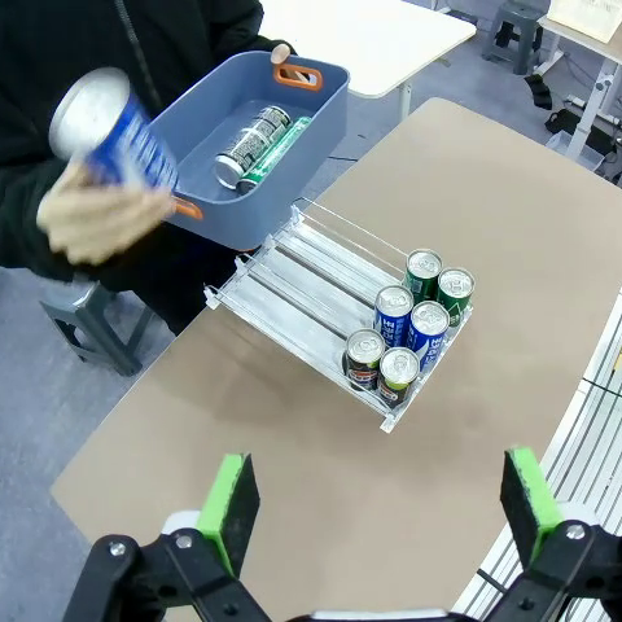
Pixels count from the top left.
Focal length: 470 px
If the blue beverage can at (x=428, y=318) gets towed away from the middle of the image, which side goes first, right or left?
right
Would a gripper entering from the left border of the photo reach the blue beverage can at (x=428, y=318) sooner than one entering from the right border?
no
